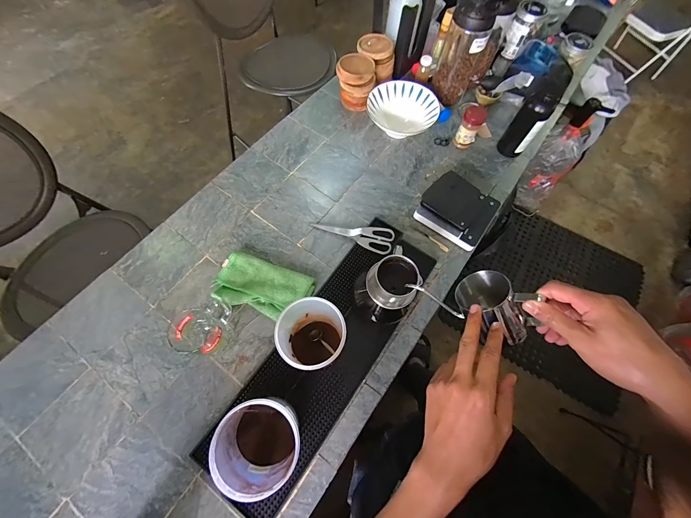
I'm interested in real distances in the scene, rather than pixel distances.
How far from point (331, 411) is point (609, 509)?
1554mm

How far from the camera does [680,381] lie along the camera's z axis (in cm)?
26.7

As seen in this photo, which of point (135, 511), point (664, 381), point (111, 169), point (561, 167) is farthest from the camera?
point (111, 169)

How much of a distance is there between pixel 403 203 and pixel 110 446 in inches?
30.24

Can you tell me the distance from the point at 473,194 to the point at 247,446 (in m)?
0.699

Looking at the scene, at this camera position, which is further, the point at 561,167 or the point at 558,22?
the point at 561,167

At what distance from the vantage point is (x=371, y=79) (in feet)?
2.611

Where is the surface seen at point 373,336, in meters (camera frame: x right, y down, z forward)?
(0.058, 0.164, 0.618)

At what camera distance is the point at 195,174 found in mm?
1855

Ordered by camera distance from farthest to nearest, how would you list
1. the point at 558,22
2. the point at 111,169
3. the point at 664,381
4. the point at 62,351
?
the point at 111,169 → the point at 558,22 → the point at 62,351 → the point at 664,381

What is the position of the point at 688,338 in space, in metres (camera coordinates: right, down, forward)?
(1.587, 0.368, 1.354)

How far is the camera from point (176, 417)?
1.773ft

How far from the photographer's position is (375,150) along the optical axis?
0.798 m

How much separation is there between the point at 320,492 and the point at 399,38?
1.076 meters

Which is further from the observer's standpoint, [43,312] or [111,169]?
[111,169]

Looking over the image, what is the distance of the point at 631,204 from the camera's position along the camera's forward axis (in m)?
1.803

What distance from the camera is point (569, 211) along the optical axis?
178.5cm

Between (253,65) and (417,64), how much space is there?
757mm

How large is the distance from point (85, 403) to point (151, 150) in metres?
1.856

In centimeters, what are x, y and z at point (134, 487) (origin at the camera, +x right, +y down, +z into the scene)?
(-35.8, 38.8, 49.8)

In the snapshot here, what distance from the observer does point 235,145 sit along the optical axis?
1.657 metres

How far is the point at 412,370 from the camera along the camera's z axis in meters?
1.366

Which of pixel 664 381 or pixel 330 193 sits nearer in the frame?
pixel 664 381
